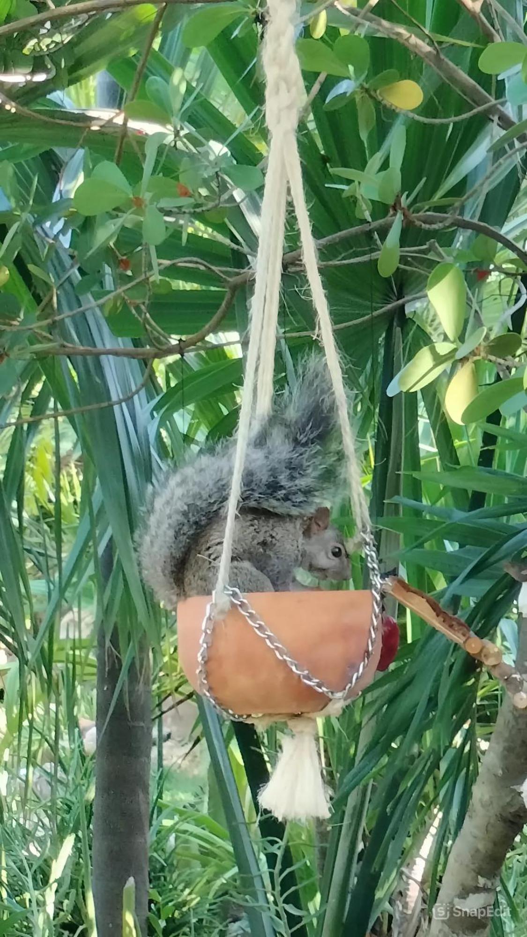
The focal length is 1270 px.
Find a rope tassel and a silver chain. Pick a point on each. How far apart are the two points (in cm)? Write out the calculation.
Rope tassel: at (297, 777), depth ≈ 115.2 cm
Silver chain: at (278, 643), depth ≈ 109.6 cm
Offset in the image plane ≈ 13.0 cm
Depth offset = 115.2 - 109.6 = 5.6 cm
Total distance = sqrt(offset in the image plane^2 + depth offset^2) = sqrt(13.0^2 + 5.6^2) = 14.2 cm
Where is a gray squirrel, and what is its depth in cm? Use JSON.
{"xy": [263, 505], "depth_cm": 123.5}
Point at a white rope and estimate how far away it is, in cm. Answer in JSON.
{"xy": [326, 333], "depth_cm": 105.2}
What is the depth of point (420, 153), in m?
1.531
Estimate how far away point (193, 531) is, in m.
1.262
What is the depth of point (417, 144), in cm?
152.6
